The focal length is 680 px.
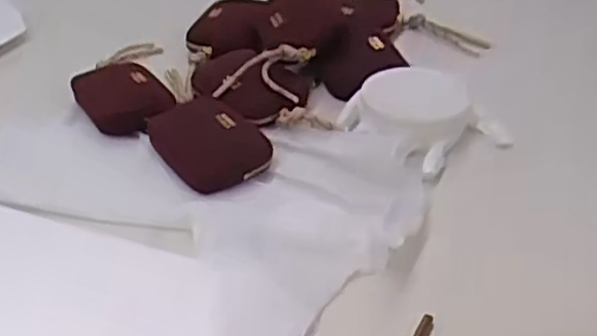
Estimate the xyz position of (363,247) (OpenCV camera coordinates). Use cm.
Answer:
(4.7, 5.9, 50.8)

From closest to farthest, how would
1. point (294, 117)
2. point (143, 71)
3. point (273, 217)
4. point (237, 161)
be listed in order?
1. point (273, 217)
2. point (237, 161)
3. point (294, 117)
4. point (143, 71)

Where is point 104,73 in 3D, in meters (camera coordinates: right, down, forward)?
(-0.205, -0.100, 0.709)

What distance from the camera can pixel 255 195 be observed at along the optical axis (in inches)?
22.19

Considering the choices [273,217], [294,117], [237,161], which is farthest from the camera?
[294,117]

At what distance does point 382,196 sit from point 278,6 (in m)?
0.342

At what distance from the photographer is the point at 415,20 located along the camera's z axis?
0.792 metres

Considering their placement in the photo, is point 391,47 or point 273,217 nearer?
point 273,217

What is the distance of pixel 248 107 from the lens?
25.51 inches

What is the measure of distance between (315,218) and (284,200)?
3.3 centimetres

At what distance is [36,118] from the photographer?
0.638 meters

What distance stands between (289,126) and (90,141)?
0.192 meters

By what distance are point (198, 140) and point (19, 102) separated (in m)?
0.190

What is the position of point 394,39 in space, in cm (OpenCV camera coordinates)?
(10.1, -13.8, 78.0)

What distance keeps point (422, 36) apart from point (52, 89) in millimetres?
412

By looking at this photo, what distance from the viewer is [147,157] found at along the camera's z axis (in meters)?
0.636

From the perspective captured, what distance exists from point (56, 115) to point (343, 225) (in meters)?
0.307

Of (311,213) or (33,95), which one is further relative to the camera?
(33,95)

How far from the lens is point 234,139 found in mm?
599

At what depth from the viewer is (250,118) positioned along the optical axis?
2.093 ft

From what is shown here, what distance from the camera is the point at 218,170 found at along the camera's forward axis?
0.582 meters

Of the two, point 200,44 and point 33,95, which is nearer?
point 33,95

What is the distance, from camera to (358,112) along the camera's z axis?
2.104 ft
